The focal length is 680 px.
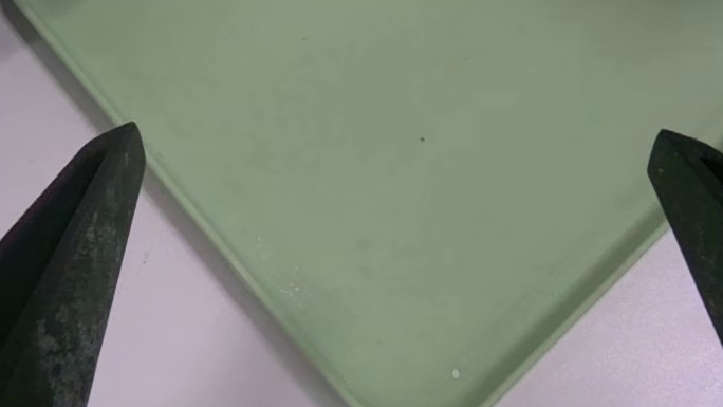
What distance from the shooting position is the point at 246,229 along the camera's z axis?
0.831 feet

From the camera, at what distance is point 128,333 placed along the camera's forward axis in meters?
0.242

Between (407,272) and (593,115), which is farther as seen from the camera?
(593,115)

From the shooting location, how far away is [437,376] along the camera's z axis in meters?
0.240

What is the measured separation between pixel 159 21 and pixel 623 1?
7.83 inches

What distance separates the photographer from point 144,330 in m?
0.242

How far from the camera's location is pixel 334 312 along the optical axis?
245mm

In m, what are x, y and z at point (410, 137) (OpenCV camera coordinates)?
(0.019, -0.026, 0.269)

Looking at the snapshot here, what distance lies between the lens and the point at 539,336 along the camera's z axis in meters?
0.243

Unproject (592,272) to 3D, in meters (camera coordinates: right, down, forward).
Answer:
(0.085, 0.025, 0.255)

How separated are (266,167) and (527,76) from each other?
0.371 feet

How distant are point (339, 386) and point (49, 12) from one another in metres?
0.193

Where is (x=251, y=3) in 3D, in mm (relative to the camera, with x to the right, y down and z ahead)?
(-47, -85, 285)

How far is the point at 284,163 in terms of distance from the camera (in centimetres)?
26.2

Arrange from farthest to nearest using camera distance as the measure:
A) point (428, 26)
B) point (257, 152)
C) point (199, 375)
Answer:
point (428, 26)
point (257, 152)
point (199, 375)

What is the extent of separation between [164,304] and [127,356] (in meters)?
0.021

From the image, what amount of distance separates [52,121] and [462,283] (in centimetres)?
17.2

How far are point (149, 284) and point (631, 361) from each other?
6.91 inches

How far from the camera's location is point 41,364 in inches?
3.05

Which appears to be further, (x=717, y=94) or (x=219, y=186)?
(x=717, y=94)

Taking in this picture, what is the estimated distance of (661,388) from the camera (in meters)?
0.245

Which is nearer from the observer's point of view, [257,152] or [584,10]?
[257,152]

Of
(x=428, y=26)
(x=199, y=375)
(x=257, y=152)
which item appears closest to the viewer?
(x=199, y=375)
